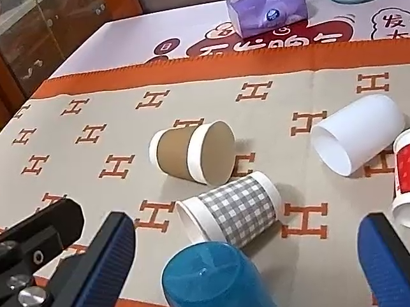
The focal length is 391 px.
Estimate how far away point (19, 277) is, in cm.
9.5
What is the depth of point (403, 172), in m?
0.33
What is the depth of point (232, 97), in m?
0.58
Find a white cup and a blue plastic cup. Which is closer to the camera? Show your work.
White cup: at (356, 132), depth ≈ 38.9 cm
Blue plastic cup: at (220, 298), depth ≈ 23.5 cm
Comparison: 23.5 < 38.9
Answer: blue plastic cup
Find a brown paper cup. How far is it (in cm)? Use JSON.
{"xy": [192, 151], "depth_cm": 41.4}
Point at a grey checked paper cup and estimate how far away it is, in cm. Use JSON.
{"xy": [229, 208], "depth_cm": 34.1}
